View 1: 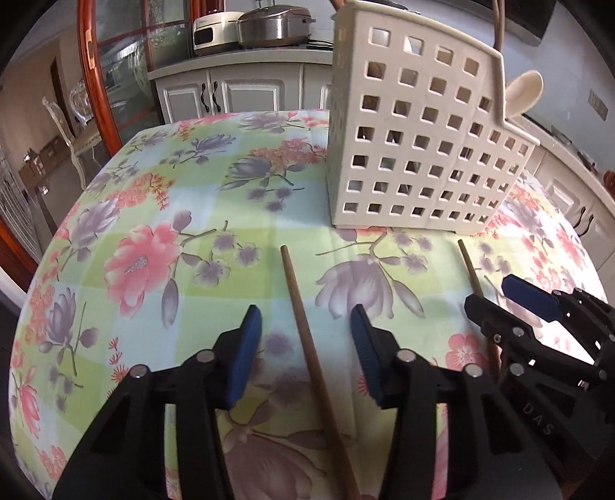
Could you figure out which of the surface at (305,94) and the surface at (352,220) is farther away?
surface at (305,94)
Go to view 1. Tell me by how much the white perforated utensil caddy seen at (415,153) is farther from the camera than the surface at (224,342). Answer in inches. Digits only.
1.3
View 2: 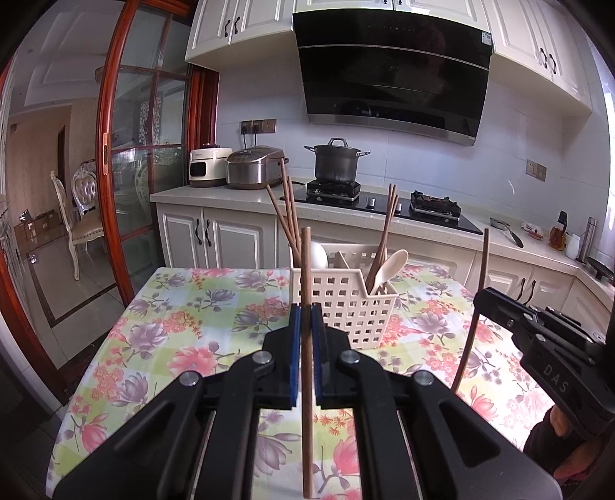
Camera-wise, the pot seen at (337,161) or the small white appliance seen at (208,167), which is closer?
pot
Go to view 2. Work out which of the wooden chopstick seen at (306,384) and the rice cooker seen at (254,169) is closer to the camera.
wooden chopstick
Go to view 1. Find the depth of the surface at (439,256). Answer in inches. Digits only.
6.4
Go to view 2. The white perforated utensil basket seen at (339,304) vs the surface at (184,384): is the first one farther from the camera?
Yes.
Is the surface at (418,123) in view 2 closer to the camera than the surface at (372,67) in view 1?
No.
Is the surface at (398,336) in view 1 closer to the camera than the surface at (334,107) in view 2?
Yes.
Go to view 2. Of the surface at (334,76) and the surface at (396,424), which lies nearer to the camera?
surface at (396,424)
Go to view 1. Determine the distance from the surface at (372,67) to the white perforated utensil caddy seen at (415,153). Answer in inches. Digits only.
2.2
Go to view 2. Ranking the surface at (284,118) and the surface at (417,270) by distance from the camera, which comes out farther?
surface at (284,118)
